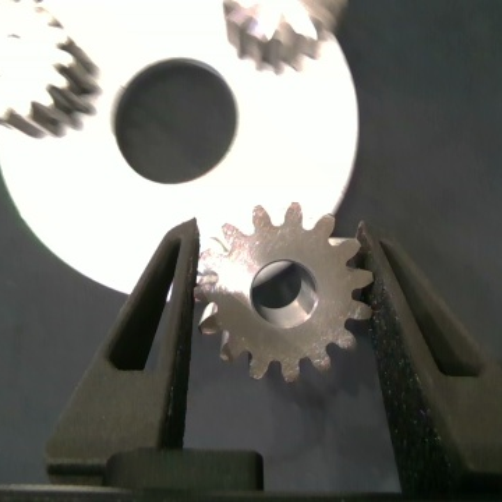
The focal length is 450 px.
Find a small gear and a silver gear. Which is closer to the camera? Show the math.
Small gear: pixel (23, 78), depth: about 15.1 cm
Silver gear: pixel (286, 339), depth: about 10.9 cm
Compare the depths: 10.9 < 15.1
Answer: silver gear
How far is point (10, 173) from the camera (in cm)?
17.6
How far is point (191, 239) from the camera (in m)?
0.103
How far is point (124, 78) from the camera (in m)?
0.177
